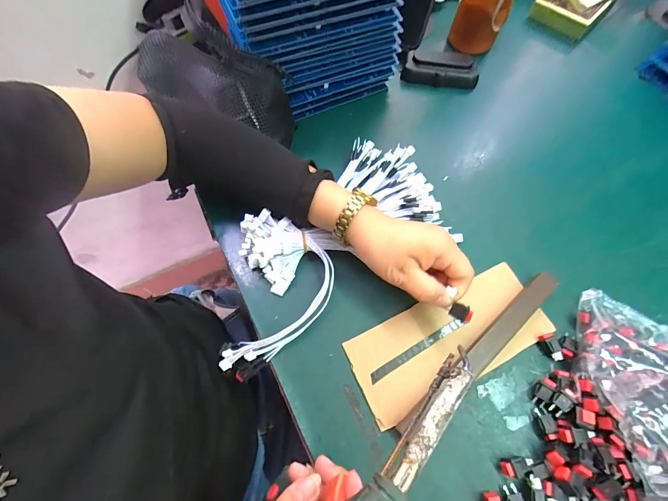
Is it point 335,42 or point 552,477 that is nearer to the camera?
point 552,477

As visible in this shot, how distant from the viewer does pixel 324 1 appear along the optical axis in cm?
34.3

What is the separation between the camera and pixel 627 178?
1.323ft

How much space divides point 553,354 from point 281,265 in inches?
10.93

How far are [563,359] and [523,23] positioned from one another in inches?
20.35

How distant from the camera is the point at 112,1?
45.6cm

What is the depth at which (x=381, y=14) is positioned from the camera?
1.251 ft

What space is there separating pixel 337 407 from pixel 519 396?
17.0 centimetres

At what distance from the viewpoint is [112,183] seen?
0.288m

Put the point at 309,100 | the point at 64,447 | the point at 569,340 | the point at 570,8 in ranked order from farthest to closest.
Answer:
the point at 570,8 → the point at 309,100 → the point at 569,340 → the point at 64,447

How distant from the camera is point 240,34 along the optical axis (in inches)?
13.71

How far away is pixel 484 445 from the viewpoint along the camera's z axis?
0.285 meters

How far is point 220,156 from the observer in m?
0.350

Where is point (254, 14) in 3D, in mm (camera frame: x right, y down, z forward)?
(-81, -239, 330)

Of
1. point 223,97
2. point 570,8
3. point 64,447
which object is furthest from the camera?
point 570,8

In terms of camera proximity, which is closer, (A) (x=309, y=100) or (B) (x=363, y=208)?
(B) (x=363, y=208)

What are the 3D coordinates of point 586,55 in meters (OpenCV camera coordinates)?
(0.392, -0.303, 0.506)

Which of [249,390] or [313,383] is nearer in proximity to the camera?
[313,383]

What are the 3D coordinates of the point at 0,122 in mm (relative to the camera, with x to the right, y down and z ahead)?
(-200, -77, 195)

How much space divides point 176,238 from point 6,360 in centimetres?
85.5

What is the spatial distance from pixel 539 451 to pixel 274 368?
246 mm

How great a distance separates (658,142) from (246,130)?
524 mm

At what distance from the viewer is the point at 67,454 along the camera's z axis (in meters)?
0.165
